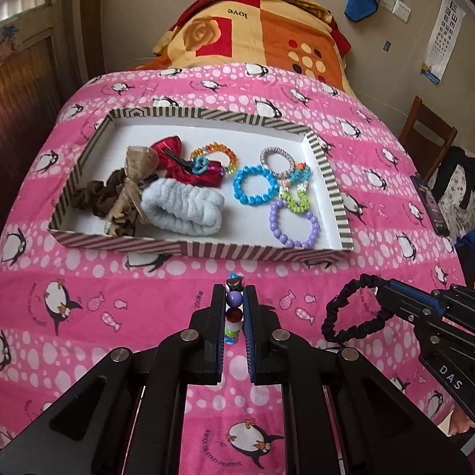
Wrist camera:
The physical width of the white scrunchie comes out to 5.2 cm.
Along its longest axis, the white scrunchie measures 8.0 cm.
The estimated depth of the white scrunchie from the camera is 20.5 cm.
